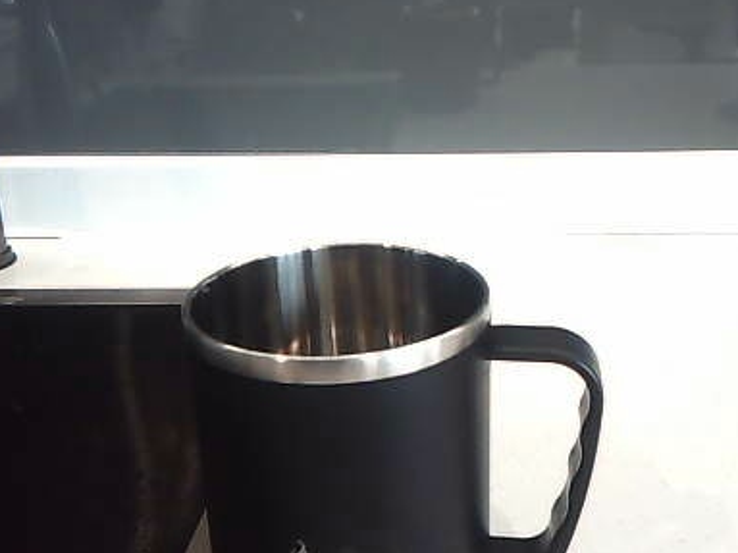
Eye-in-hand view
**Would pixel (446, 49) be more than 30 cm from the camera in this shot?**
yes

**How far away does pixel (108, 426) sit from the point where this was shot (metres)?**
I'd say 0.428 m.

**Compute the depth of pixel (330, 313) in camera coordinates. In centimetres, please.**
Roughly 27.6 cm from the viewpoint.

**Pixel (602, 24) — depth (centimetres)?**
57.6 cm from the camera.

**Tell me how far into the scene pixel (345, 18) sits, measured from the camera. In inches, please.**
Pixel (345, 18) sits about 23.3 in away.

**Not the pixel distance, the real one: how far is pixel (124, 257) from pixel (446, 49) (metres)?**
Just about 0.256 m.

